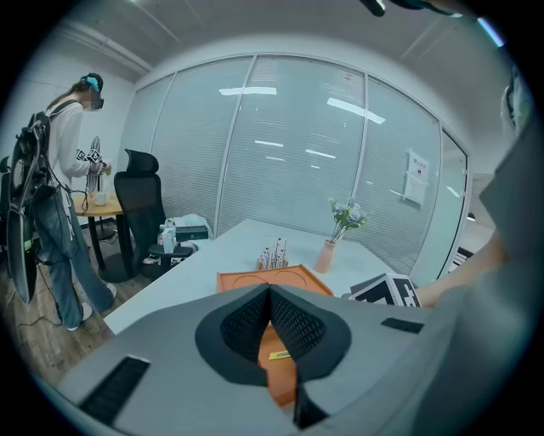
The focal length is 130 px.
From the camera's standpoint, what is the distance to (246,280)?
27.7 centimetres

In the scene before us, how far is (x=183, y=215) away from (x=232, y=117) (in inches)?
42.68

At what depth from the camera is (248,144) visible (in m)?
0.98

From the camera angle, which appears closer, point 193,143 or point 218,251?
point 218,251

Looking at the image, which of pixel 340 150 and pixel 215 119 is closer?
pixel 340 150

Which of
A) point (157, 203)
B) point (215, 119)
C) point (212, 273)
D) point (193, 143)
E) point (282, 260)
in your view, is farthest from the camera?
point (193, 143)

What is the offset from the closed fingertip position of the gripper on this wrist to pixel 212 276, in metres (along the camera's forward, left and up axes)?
(0.243, 0.188, -0.125)

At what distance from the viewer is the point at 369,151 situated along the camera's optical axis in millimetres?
857

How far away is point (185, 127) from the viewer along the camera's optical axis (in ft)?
3.34

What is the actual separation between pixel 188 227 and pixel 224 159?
2.161ft

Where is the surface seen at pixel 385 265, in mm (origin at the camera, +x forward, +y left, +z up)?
(611, -700, -291)

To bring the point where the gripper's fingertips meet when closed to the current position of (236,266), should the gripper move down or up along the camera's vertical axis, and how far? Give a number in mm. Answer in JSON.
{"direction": "down", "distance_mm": 118}

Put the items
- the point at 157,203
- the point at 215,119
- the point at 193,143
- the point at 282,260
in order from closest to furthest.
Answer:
the point at 282,260
the point at 157,203
the point at 215,119
the point at 193,143

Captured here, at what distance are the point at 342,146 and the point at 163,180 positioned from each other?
1832mm

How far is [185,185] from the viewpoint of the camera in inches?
44.70

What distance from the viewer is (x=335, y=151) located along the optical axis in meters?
0.90

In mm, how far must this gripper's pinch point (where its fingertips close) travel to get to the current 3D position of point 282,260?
333

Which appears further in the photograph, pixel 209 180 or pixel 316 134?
pixel 209 180

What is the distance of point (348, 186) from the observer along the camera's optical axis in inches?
36.95

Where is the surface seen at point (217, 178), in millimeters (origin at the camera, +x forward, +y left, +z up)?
(1073, 492, 357)

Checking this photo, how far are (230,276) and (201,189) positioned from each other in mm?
1103

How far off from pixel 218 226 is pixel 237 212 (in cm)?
24.8

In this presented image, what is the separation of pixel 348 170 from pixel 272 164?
2.026ft

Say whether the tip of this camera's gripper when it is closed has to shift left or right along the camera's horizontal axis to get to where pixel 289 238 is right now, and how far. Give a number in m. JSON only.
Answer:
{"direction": "right", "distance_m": 0.105}

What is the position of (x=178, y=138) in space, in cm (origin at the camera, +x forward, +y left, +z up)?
(105.1, 98.4, 84.6)

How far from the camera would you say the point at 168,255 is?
0.53 m

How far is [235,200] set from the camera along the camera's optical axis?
108.3cm
